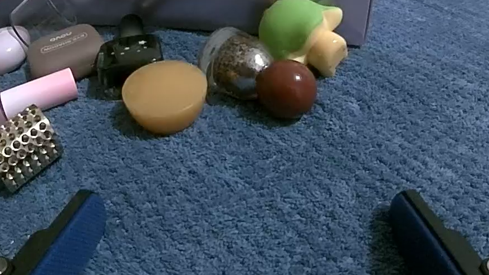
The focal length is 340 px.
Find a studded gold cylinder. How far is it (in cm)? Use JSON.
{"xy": [24, 147], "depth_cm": 11.3}
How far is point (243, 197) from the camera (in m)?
0.119
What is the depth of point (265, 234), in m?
0.107
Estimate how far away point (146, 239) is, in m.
0.104
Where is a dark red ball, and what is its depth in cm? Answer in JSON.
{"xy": [284, 86], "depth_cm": 14.4}
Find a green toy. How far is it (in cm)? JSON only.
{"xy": [297, 29], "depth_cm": 16.8}
